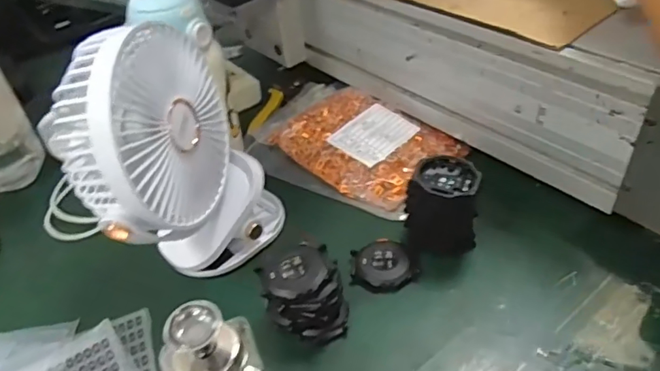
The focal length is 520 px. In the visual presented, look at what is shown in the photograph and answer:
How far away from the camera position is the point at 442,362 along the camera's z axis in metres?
0.362

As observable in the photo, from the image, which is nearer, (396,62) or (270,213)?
(270,213)

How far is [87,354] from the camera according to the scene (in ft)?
1.250

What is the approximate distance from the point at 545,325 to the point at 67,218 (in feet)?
1.433

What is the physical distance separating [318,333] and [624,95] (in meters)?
0.275

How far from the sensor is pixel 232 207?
0.436 m

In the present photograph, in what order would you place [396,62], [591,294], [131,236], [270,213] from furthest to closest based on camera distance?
[396,62] > [270,213] > [591,294] > [131,236]

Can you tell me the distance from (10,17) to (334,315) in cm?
74.1

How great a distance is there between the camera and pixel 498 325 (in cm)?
37.9

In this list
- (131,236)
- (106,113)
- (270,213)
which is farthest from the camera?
(270,213)

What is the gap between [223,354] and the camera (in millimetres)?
274

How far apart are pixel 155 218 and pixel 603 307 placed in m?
0.327

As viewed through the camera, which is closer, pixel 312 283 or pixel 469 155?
pixel 312 283

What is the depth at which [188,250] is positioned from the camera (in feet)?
1.423

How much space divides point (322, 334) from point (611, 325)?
0.207 meters

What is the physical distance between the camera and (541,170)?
1.482 ft

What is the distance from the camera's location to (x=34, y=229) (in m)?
0.499

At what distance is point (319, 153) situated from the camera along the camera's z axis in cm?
52.3

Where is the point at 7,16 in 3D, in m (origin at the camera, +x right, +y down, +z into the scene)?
(-0.497, -0.261, 0.794)

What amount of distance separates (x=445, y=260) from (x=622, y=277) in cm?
13.3

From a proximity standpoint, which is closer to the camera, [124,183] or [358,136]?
[124,183]

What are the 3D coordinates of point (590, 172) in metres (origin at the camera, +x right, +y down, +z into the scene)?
(0.206, -0.011, 0.409)

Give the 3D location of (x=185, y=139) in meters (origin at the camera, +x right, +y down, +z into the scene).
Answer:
(-0.105, -0.034, 0.377)
